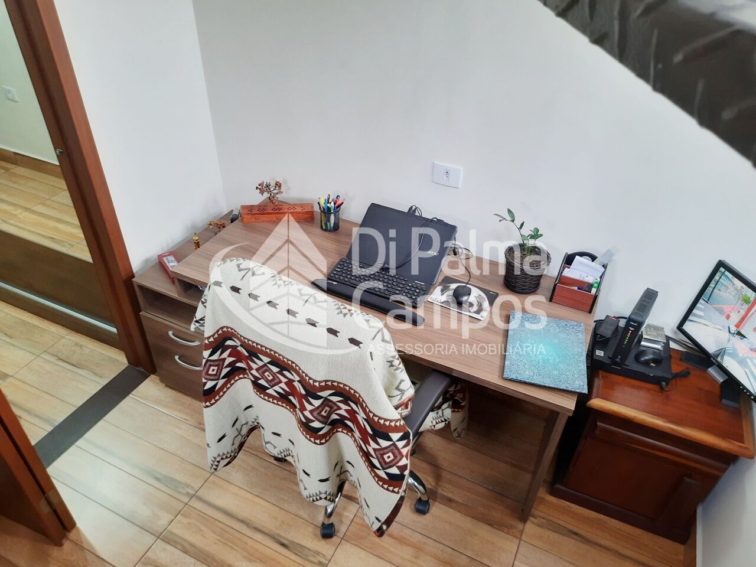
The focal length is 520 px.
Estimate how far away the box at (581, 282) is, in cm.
192.1
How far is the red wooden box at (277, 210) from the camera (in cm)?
233.1
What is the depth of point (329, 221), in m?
2.255
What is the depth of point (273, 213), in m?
2.302
